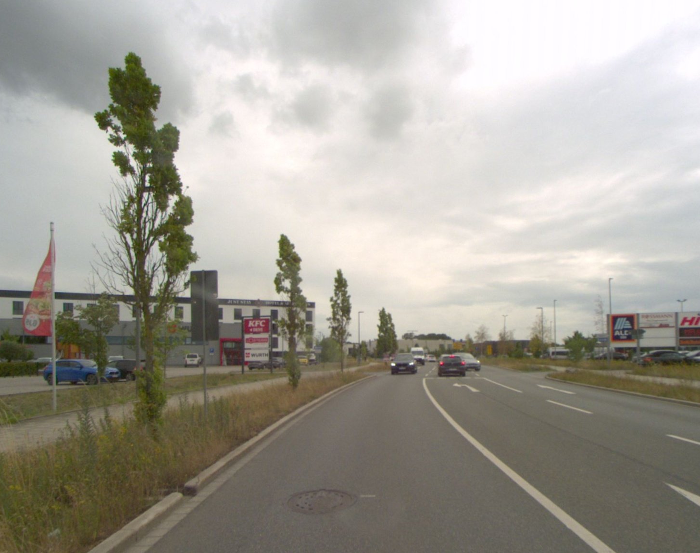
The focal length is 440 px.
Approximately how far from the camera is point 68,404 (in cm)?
1991

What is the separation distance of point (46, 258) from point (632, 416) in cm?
2012

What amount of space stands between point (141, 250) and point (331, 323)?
21888mm

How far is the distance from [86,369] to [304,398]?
58.2 ft

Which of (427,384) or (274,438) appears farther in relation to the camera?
(427,384)

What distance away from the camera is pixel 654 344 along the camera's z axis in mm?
34743

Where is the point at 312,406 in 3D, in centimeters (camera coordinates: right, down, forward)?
(-118, 406, 1330)

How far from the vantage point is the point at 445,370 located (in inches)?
1073

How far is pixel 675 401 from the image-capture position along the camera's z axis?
1299cm

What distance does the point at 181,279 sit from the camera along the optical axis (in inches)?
284

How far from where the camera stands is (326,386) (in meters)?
19.8

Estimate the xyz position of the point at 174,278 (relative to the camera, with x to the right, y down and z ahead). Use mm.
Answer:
(-2685, 64, 6858)

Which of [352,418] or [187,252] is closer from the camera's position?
[187,252]

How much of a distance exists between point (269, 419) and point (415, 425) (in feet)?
11.4

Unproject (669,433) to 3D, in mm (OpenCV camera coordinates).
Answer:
(6213, 3029, 7985)

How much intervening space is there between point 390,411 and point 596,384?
12068 mm

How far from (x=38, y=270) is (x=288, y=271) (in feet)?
30.0

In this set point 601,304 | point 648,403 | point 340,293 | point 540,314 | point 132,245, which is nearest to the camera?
point 132,245

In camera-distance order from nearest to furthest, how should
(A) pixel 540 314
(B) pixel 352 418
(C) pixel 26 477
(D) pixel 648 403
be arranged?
(C) pixel 26 477 < (B) pixel 352 418 < (D) pixel 648 403 < (A) pixel 540 314

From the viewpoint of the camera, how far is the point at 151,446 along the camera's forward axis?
6.55 meters

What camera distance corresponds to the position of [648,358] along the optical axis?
87.6ft

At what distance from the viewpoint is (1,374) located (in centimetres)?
3296

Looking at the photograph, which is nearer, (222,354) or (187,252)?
(187,252)
